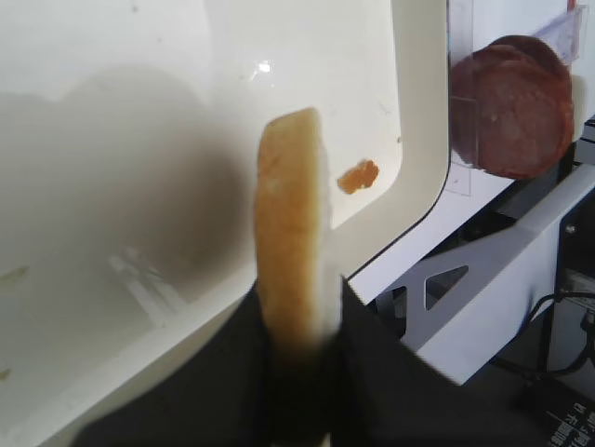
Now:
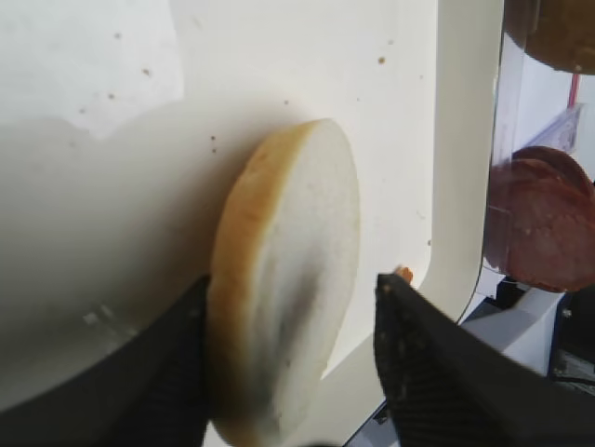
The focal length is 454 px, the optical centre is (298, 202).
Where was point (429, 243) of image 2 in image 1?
[398, 140]
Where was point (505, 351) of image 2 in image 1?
[506, 269]
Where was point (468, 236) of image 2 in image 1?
[433, 127]
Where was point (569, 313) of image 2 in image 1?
[572, 229]
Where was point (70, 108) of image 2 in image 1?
out of view
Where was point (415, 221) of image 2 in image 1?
[378, 113]
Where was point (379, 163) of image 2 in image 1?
[326, 44]
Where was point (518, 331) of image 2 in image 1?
[518, 248]
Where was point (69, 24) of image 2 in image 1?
out of view
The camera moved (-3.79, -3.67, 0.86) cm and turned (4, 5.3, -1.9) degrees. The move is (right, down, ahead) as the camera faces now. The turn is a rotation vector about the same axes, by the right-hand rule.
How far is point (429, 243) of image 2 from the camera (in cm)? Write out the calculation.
Match in image 1: (398, 140)
Lens distortion: small
Corrected for the turn = (398, 140) rotated by (-4, -5.3, 1.9) degrees = (356, 175)
Shift in x = 356 - 429 = -73 px
Pixels from centre = 356 - 298 = 58 px
Depth = (focal length * move right - pixels from centre * move ahead) / shift = (454 * (-3.79) - 58 * 0.86) / (-73) = (-1720.66 - 49.88) / (-73) = -1770.54 / (-73) = 24.3 cm
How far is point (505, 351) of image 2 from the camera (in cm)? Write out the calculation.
Match in image 1: (506, 269)
Lens distortion: small
Corrected for the turn = (506, 269) rotated by (-4, -5.3, 1.9) degrees = (457, 305)
Shift in x = 457 - 505 = -48 px
Pixels from centre = 457 - 298 = 159 px
Depth = (focal length * move right - pixels from centre * move ahead) / shift = (454 * (-3.79) - 159 * 0.86) / (-48) = (-1720.66 - 136.74) / (-48) = -1857.4 / (-48) = 38.7 cm
